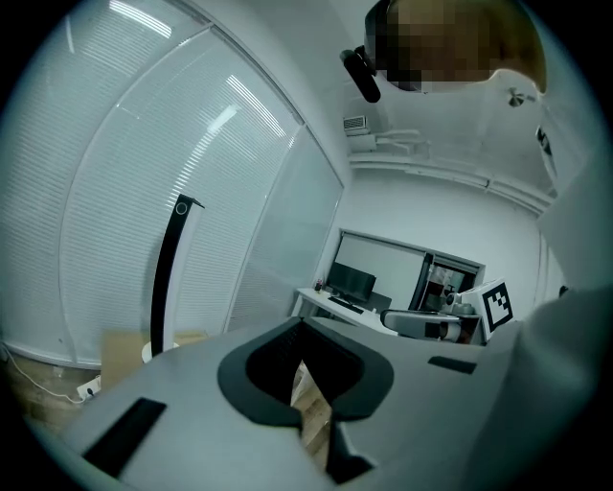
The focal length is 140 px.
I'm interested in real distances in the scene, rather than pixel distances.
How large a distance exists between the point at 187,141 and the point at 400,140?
7.893ft

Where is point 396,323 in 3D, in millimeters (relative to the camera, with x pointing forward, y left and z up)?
(155, -120, -101)

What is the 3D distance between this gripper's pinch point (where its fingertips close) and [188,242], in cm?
64.4

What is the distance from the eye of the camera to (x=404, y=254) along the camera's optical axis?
5.981 ft

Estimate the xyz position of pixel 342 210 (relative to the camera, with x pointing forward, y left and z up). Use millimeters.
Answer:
(2258, -626, 580)

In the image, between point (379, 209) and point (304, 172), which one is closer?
point (304, 172)

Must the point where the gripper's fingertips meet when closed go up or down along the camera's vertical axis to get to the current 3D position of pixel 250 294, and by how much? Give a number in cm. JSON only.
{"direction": "down", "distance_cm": 38.0}

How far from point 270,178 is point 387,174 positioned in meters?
2.078

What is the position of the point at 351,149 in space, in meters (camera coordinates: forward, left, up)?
(2.057, -0.797, 1.607)

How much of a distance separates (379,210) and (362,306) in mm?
1434

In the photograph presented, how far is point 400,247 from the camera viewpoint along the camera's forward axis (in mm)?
1871

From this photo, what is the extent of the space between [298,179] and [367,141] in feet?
4.731

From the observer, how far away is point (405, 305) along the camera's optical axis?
1.648 m

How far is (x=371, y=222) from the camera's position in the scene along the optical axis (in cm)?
206.4

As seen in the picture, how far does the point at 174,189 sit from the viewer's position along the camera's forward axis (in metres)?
0.589

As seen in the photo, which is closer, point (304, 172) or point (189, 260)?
point (189, 260)

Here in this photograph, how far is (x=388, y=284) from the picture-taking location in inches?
72.52

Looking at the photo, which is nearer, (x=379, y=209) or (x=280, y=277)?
(x=280, y=277)

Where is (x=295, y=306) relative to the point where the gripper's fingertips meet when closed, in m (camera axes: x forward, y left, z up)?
(1.601, 0.111, -0.695)

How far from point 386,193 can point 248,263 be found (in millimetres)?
2219

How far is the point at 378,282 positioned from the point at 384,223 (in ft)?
2.834

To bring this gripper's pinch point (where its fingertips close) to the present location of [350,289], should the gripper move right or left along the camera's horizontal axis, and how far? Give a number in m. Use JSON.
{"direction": "right", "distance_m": 0.607}

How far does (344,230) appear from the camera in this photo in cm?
229.9

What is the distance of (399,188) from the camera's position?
1.941 m

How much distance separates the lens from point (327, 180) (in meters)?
1.719

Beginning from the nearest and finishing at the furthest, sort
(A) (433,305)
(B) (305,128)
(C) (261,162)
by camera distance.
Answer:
(C) (261,162) < (B) (305,128) < (A) (433,305)

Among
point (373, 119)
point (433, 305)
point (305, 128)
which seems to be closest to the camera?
point (305, 128)
